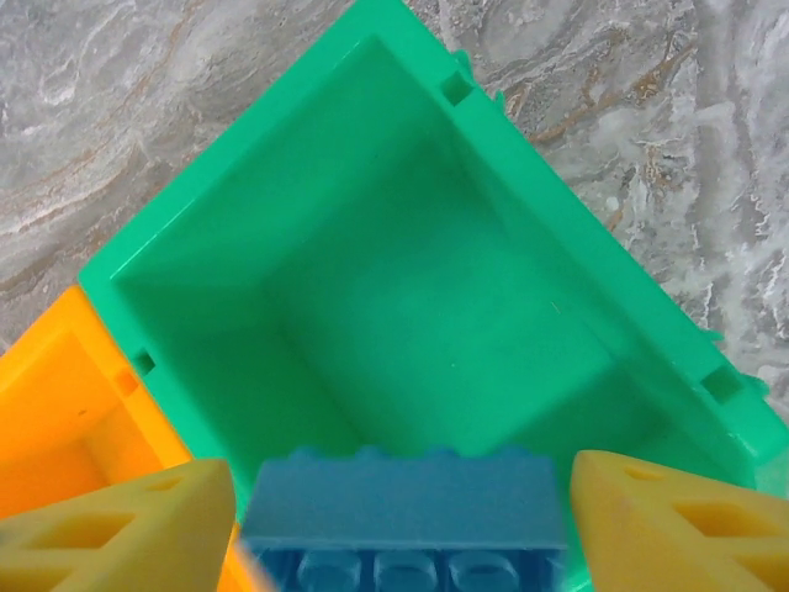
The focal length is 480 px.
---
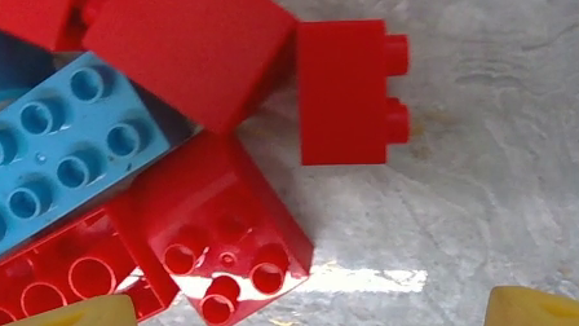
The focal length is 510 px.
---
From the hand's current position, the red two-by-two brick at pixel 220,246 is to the left.
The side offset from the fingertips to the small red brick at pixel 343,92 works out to 0.3 in right.
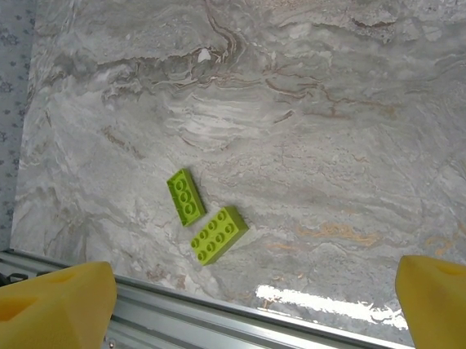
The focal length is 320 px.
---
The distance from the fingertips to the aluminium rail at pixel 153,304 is 14.8 in.
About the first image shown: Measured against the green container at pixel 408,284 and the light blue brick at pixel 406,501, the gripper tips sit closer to the light blue brick.
